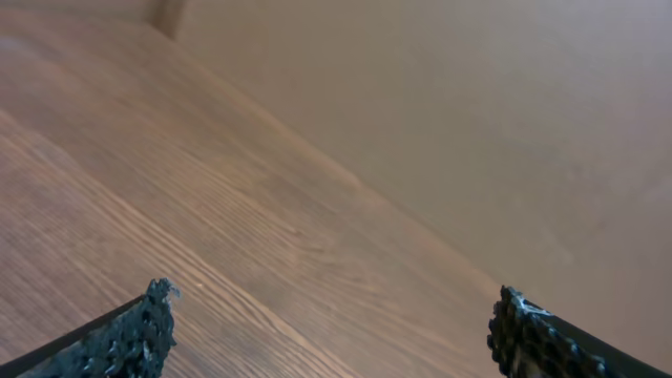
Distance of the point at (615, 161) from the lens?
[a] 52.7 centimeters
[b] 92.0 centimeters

a

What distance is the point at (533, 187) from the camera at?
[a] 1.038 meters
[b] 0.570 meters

b

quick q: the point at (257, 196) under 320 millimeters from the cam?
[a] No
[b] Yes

a

